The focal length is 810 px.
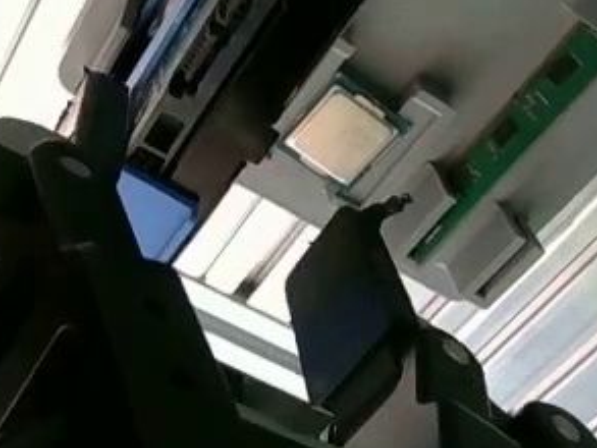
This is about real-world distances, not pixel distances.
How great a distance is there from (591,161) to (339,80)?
0.371 ft

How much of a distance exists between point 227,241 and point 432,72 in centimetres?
11.1

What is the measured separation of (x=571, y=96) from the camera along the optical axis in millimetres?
298

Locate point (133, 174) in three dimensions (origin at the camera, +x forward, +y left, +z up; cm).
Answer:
(15.9, 3.3, 1.0)

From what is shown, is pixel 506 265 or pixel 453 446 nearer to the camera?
pixel 453 446

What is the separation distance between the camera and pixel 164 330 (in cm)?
8.4

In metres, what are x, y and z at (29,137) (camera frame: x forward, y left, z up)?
(0.117, 0.040, 0.013)

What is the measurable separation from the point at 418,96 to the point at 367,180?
0.125ft

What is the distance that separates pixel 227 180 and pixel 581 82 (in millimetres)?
177

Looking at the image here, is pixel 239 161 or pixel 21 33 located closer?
pixel 239 161

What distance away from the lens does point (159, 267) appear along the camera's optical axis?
0.308ft

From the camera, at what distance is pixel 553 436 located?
120 mm

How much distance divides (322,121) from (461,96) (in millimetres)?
55

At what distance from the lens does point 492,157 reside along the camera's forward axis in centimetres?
31.9

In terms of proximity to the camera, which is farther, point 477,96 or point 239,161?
point 477,96

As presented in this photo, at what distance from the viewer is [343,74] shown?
0.311m

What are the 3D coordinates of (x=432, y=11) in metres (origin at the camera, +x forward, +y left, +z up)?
(0.304, -0.047, 0.077)

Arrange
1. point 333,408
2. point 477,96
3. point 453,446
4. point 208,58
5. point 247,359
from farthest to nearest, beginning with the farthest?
point 247,359 > point 477,96 > point 208,58 > point 333,408 > point 453,446

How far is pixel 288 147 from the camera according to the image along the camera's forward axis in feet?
1.032

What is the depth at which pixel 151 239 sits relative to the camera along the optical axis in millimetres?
165

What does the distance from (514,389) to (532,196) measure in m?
0.115

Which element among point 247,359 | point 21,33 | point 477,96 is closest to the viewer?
point 21,33

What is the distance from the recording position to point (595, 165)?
0.347 metres
